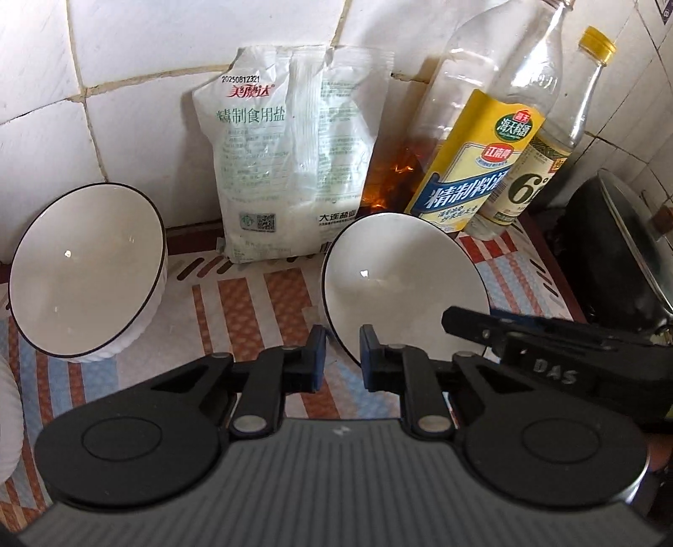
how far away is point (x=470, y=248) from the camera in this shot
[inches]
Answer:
About 11.2 inches.
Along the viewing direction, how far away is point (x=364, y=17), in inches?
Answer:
It's 5.5 inches away.
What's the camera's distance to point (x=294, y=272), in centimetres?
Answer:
About 21.8 centimetres.
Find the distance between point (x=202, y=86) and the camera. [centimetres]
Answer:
I'd estimate 14.4 centimetres.
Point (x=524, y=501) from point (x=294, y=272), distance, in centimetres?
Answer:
About 19.7 centimetres apart.
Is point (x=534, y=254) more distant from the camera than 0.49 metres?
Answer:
no
